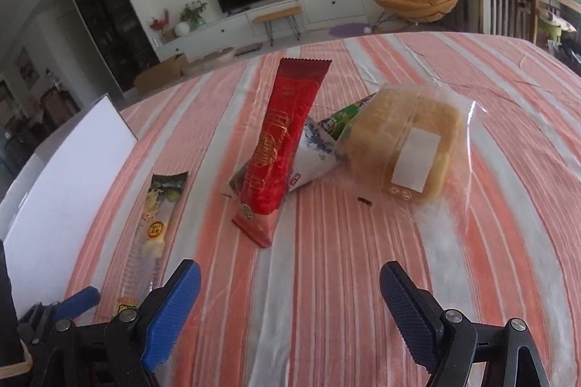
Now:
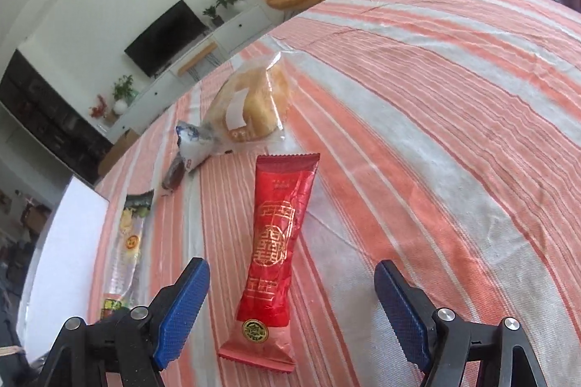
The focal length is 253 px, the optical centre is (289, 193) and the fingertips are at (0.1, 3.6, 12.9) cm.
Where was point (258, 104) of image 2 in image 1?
[443, 167]
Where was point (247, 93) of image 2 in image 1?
[438, 145]
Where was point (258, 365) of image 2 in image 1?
out of view
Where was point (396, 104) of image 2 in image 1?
[558, 254]
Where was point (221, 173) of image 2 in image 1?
[337, 218]
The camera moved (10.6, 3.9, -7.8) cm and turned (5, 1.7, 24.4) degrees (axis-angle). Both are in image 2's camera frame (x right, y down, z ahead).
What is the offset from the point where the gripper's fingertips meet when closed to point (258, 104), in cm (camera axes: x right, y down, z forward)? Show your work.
In image 1: (443, 167)
Lens distortion: too large to triangulate
Depth ≈ 21.1 cm
Right of the camera ≈ -2.7 cm
Down from the camera ≈ -7.9 cm
From the fingertips = (right, down, depth) - fingertips = (-2.7, -7.9, 21.1) - (0.1, 3.6, 12.9) = (-2.8, -11.5, 8.2) cm
Would closing now pinch that exact spot? no
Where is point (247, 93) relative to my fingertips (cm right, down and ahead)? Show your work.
In image 1: (438, 145)
Lens distortion: too large to triangulate
Depth ≈ 21.5 cm
Right of the camera ≈ -3.7 cm
Down from the camera ≈ -9.1 cm
From the fingertips = (right, down, depth) - fingertips = (-3.7, -9.1, 21.5) - (0.1, 3.6, 12.9) = (-3.8, -12.7, 8.6) cm
Would closing now pinch that exact spot? no
